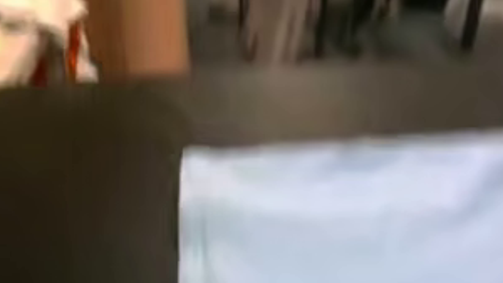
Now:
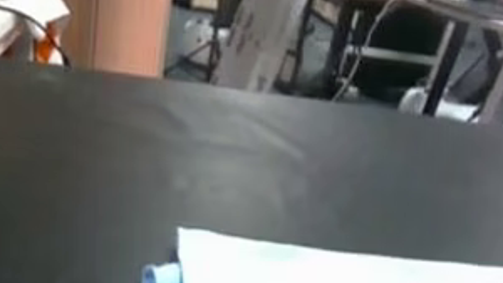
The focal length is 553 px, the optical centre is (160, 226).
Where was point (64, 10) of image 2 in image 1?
[83, 9]
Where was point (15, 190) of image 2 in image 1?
[57, 207]
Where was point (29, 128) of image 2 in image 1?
[61, 149]
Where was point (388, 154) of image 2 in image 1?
[365, 112]
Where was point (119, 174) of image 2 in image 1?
[134, 178]
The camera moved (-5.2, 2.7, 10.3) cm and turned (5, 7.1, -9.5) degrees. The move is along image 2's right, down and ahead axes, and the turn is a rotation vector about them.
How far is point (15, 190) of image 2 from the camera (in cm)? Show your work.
Match in image 1: (57, 207)
Lens distortion: small
With the camera's turn undone = (57, 207) rotated by (-5, -7.1, 9.5) degrees = (-15, 232)
Disparity in y = 232 - 190 = 42 px
Pixels from centre = 232 - 226 = 6 px
Depth = (focal length * move down - pixels from centre * move ahead) / disparity = (553 * 2.7 - 6 * 10.3) / 42 = (1493.1 - 61.8) / 42 = 1431.3 / 42 = 34.1 cm
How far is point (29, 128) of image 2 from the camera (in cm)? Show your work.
Match in image 1: (61, 149)
Lens distortion: small
With the camera's turn undone = (61, 149) rotated by (-5, -7.1, 9.5) degrees = (0, 175)
Disparity in y = 175 - 128 = 47 px
Pixels from centre = 175 - 226 = -51 px
Depth = (focal length * move down - pixels from centre * move ahead) / disparity = (553 * 2.7 - (-51) * 10.3) / 47 = (1493.1 - (-525.3)) / 47 = 2018.4 / 47 = 42.9 cm
